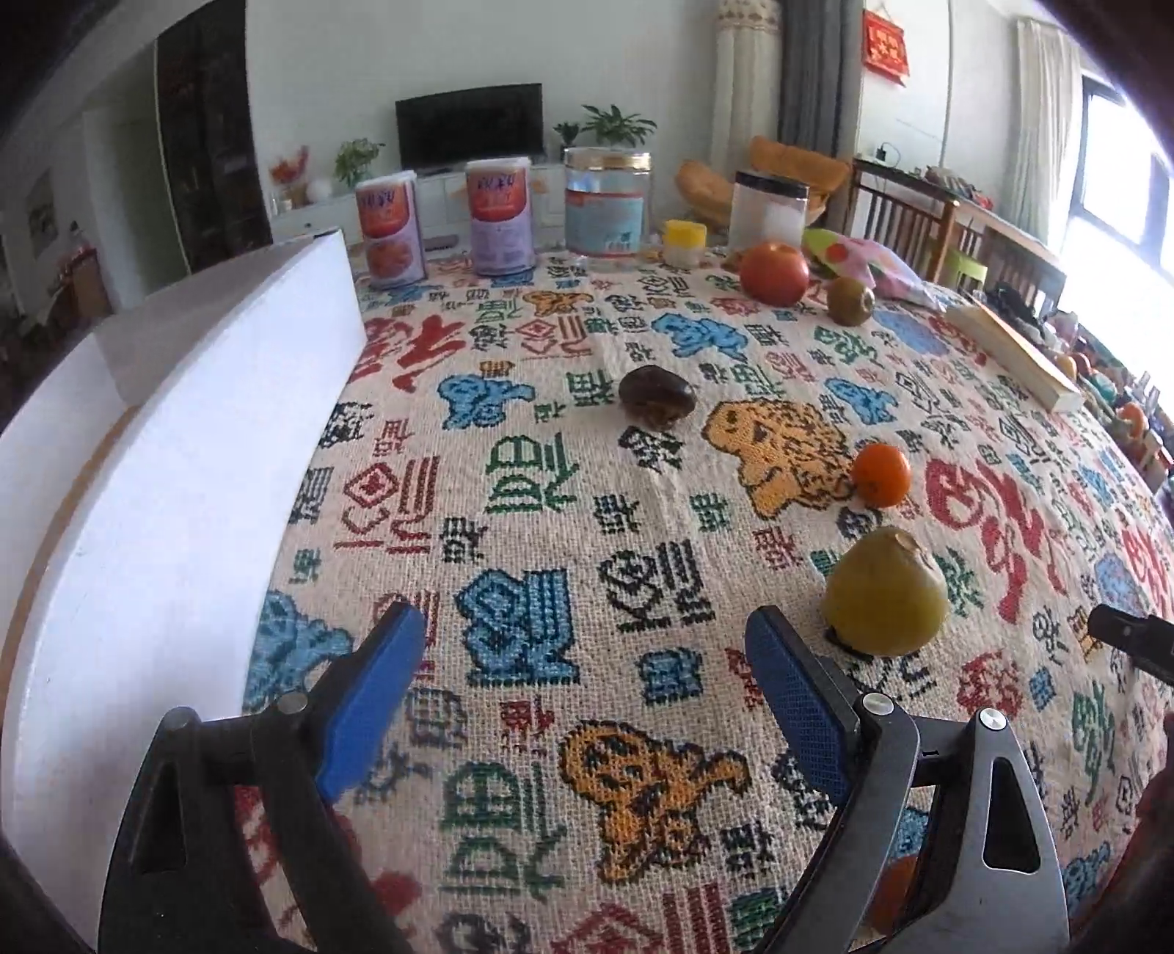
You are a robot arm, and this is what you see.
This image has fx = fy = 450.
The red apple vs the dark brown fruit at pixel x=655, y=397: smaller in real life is the dark brown fruit.
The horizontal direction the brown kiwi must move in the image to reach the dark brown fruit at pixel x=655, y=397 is left.
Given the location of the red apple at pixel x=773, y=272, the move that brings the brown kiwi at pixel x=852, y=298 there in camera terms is 77 millimeters left, 21 millimeters up and 15 millimeters forward.
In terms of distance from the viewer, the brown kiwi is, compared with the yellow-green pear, farther.
